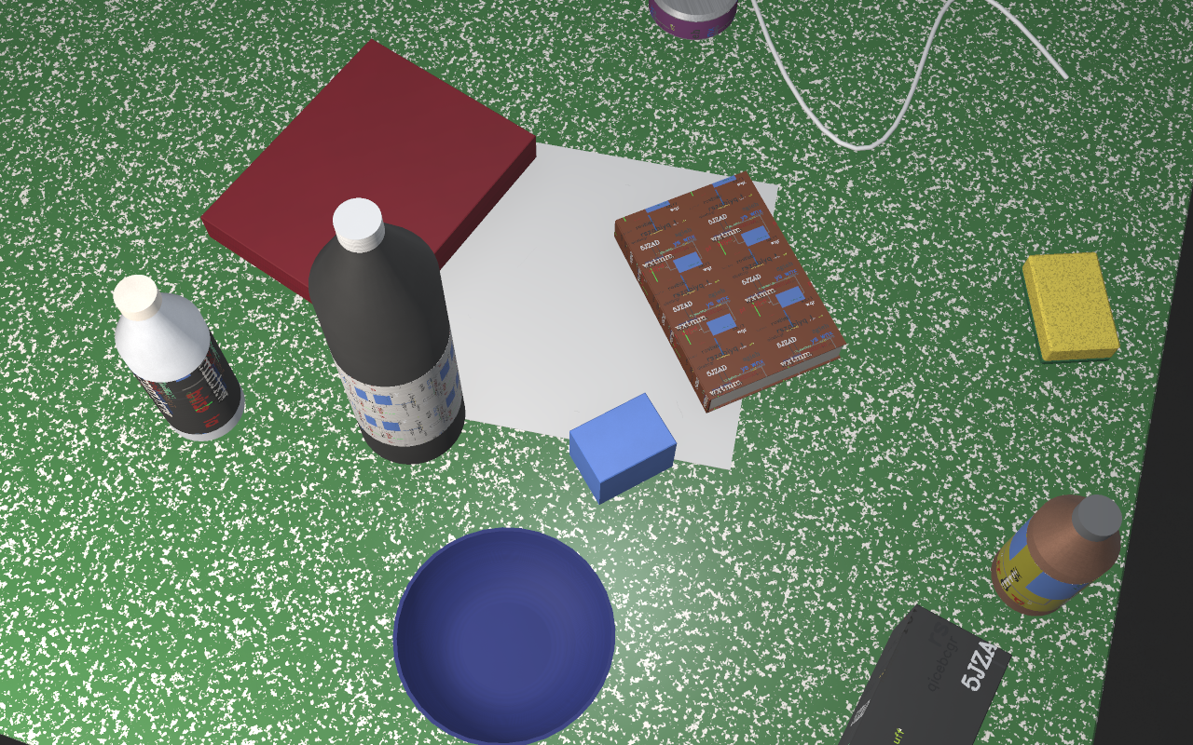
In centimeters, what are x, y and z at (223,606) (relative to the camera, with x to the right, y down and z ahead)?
(-28.9, 18.2, 103.7)

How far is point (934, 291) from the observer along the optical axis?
116.3 centimetres

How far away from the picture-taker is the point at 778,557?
41.75 inches

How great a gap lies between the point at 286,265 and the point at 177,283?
0.11 meters

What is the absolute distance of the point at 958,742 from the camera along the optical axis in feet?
3.03

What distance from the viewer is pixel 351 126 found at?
118.3cm

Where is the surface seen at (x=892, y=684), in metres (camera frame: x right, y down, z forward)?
(0.208, 0.220, 0.940)

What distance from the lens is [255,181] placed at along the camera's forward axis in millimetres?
1158

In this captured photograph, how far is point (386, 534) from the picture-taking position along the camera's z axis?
1063 mm

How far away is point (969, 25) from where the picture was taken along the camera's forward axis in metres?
1.28

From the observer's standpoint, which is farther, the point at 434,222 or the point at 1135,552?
the point at 1135,552

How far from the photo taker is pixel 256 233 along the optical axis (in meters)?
1.14

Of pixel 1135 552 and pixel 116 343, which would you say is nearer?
pixel 116 343

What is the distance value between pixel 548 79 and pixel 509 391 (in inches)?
12.64

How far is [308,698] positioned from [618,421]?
0.32 m

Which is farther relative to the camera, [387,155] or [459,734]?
[387,155]

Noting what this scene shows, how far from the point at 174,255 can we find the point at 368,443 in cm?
25.5

